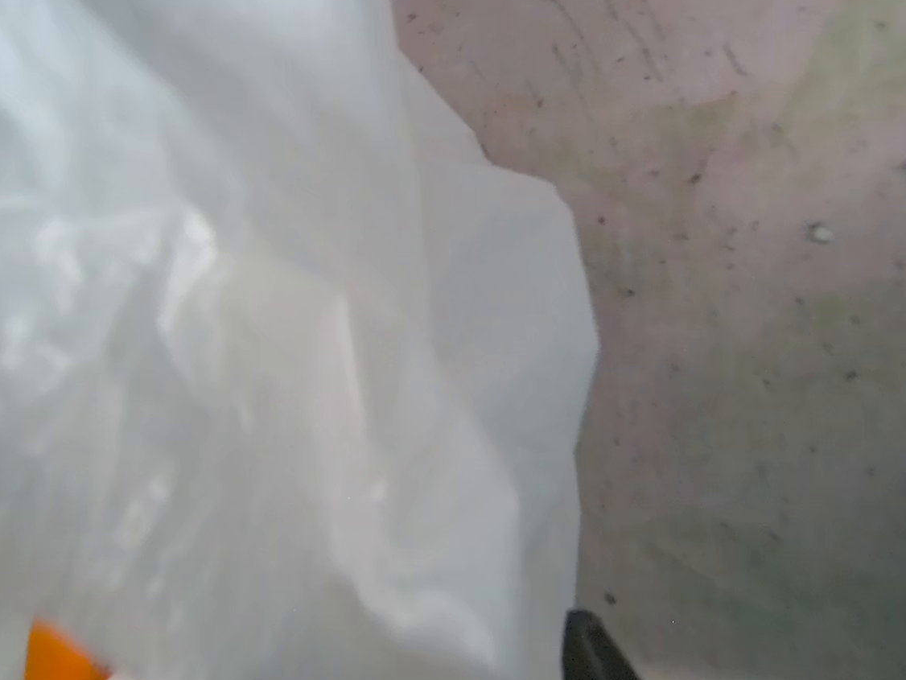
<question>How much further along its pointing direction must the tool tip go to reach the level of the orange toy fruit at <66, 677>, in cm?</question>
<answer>1.5 cm</answer>
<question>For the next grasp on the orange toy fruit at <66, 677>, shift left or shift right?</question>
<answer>left</answer>
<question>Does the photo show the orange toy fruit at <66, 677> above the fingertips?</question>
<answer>no</answer>
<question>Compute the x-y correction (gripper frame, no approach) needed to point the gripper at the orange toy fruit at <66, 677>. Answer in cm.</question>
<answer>left by 8.1 cm, down by 3.0 cm</answer>
